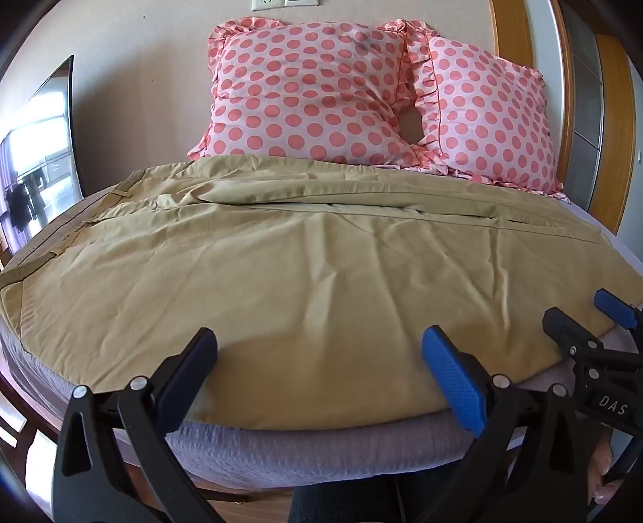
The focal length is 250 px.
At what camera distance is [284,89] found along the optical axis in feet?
1.24

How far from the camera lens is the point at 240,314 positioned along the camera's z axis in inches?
5.05

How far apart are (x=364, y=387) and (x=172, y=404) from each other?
74 mm

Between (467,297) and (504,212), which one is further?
(504,212)

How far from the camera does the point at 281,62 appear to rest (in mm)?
368

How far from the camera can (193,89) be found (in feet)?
1.52

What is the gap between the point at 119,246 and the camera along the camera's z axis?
17.4 cm

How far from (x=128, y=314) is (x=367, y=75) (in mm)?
548

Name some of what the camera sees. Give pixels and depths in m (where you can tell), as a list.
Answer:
- grey-lilac sheet [322, 447]: 0.072 m
- dark screen [40, 157]

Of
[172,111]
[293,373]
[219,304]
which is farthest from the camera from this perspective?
[172,111]

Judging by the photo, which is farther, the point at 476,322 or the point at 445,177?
the point at 445,177

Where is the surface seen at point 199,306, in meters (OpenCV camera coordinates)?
(-0.071, 0.025, 0.132)

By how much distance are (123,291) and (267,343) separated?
0.382ft

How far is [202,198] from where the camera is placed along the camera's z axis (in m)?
0.24

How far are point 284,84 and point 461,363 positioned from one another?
1.632 ft

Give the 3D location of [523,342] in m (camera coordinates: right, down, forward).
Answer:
(0.116, 0.045, 0.100)

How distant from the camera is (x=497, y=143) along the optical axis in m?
0.35

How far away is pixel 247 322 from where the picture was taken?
12.3 centimetres
